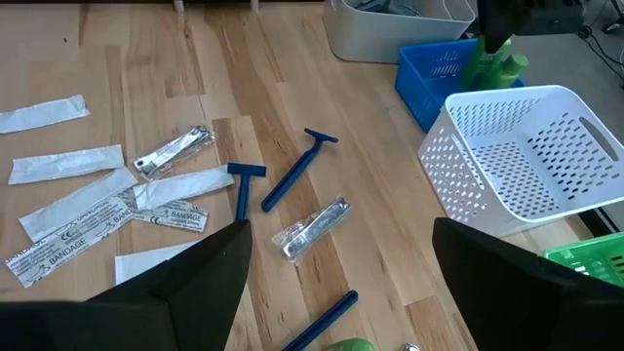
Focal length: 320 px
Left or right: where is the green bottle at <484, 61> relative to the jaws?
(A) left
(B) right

(B) right

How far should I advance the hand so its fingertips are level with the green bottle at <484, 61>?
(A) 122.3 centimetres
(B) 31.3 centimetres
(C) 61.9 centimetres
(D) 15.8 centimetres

(B) 31.3 centimetres

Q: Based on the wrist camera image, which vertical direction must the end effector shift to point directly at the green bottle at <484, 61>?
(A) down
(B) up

(B) up

